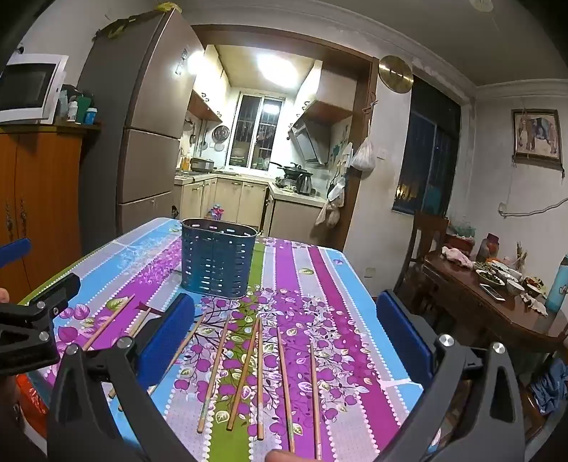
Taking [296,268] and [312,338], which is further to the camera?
[296,268]

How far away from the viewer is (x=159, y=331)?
7.3 cm

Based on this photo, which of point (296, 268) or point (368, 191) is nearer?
point (296, 268)

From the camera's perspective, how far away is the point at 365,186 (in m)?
1.587

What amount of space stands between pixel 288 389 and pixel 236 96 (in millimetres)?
3948

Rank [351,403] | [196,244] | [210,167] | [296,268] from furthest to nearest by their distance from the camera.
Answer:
[210,167], [296,268], [196,244], [351,403]

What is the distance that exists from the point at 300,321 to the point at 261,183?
2.886 m

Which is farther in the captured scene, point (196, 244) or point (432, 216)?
point (432, 216)

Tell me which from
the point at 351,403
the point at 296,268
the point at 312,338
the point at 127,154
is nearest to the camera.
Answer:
the point at 351,403

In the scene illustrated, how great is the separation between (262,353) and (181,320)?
26.1cm

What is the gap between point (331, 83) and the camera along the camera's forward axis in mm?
1590

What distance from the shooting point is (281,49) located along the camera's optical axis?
4.587 feet

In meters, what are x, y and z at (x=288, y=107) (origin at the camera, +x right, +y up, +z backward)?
(0.070, 2.122, -3.360)

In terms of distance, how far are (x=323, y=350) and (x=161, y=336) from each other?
1.098ft

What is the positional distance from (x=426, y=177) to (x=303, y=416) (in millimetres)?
2155

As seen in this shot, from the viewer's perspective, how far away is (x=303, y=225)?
1925mm

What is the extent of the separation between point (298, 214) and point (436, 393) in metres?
1.861

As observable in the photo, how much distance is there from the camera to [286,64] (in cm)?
212.2

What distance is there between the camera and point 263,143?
11.668 feet

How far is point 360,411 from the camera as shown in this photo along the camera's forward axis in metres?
0.216

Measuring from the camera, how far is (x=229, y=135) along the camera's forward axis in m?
3.348

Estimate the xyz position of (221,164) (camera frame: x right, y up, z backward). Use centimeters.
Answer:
(-104.1, 111.2, -346.0)

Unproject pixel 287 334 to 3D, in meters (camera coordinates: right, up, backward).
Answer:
(0.006, -0.186, -0.367)
